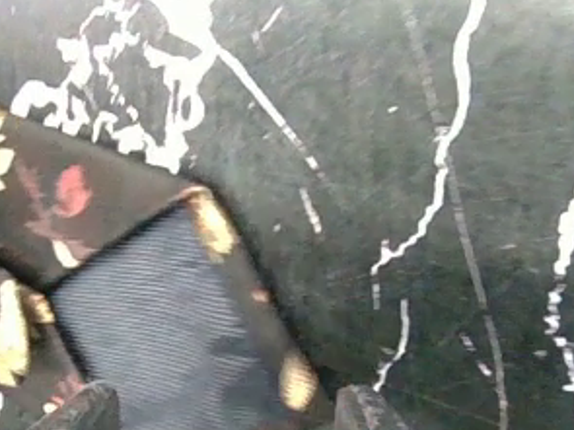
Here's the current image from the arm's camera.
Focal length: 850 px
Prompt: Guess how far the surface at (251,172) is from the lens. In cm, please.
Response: 18

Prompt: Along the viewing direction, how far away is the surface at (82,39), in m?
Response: 0.19

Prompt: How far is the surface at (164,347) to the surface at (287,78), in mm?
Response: 67

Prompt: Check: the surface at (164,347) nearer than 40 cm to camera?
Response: Yes.

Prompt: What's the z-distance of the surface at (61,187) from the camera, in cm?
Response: 19

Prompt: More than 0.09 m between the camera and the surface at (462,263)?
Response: Yes.

